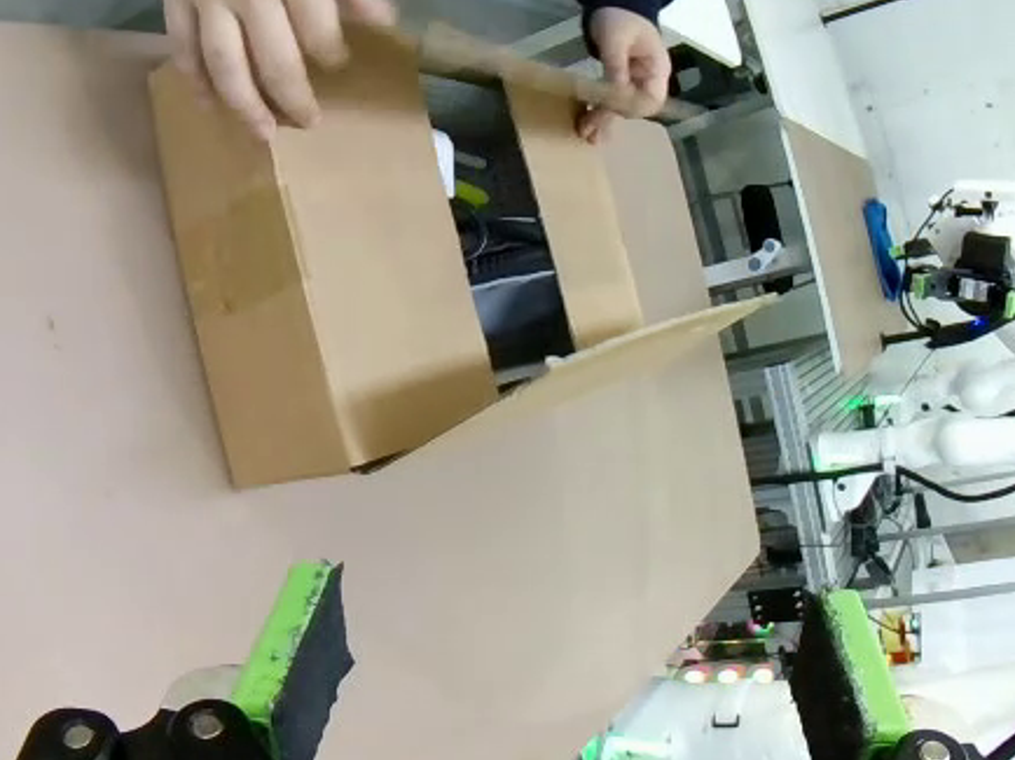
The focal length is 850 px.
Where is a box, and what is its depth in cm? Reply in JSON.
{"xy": [337, 330], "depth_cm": 41.2}
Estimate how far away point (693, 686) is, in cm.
94.6
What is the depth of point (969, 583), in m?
1.798
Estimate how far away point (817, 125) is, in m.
2.045
